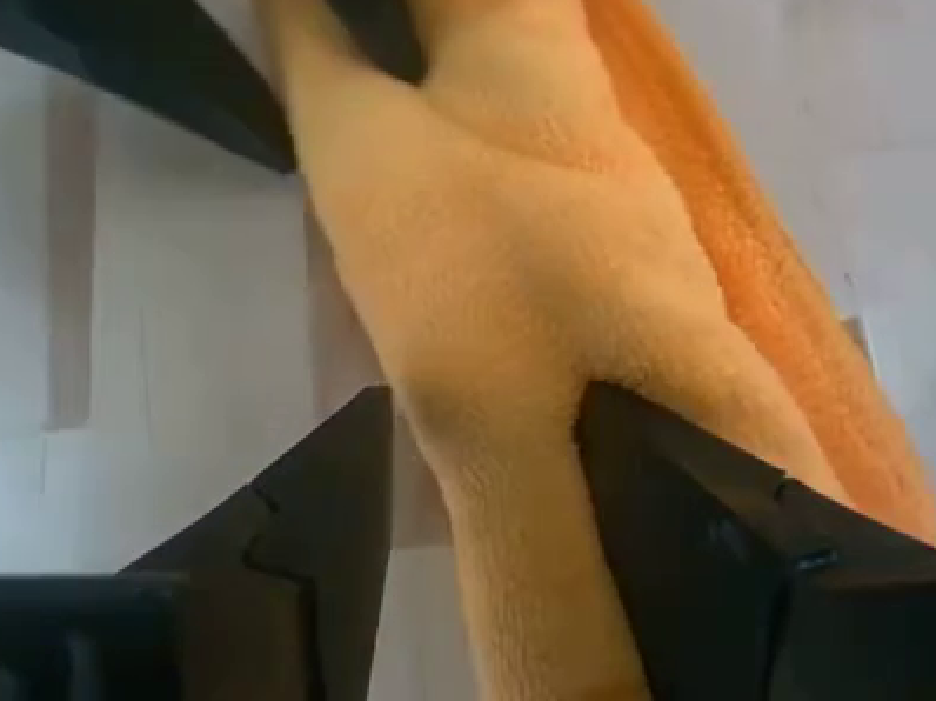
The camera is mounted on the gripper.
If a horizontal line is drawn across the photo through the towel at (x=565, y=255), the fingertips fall below it.
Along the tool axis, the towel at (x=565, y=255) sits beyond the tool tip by 6 mm.
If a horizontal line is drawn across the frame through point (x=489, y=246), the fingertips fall below it.
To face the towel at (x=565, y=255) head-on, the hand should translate 11 mm right and 21 mm up.
